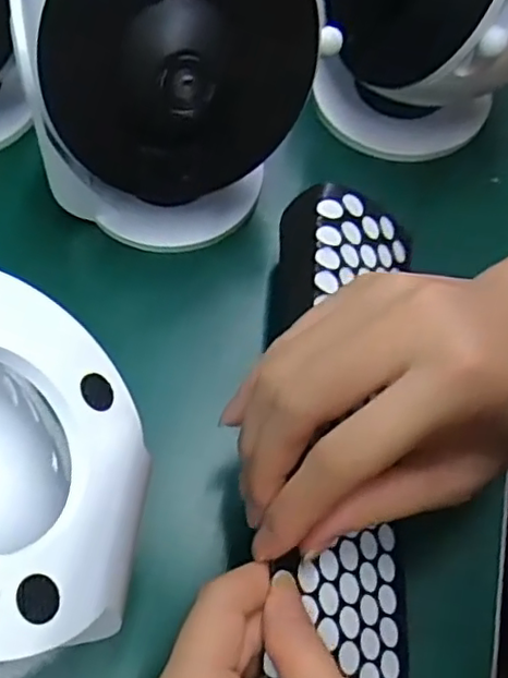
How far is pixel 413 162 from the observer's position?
0.339 meters

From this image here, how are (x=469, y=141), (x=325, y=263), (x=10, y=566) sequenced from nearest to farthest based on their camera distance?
1. (x=10, y=566)
2. (x=325, y=263)
3. (x=469, y=141)

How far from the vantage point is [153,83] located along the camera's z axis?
232 mm

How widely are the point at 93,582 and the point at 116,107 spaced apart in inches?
6.64

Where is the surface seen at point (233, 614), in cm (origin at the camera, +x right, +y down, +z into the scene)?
(-0.6, 7.4, 16.5)

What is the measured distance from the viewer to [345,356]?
179 mm

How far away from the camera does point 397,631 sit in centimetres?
21.3

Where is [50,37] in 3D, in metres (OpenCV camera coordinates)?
(-0.068, -0.096, 0.223)

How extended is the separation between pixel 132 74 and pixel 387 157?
146 millimetres

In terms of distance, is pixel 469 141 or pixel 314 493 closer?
pixel 314 493

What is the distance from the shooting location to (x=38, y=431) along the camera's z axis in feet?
0.540

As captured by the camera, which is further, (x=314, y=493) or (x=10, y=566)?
(x=314, y=493)

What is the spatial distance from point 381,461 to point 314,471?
0.017 m

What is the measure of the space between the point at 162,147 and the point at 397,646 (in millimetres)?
195

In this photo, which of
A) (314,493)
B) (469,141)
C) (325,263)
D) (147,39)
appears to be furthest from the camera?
(469,141)

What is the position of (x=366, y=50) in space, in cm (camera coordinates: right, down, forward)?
(4.4, -11.7, 30.3)

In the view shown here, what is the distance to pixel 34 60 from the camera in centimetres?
22.9

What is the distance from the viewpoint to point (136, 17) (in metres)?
0.224

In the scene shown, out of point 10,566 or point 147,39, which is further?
point 147,39

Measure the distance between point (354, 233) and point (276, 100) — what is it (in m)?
0.056

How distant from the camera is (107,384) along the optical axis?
0.530 ft

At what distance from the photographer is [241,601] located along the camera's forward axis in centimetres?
17.1

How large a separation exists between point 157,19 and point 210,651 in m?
0.194
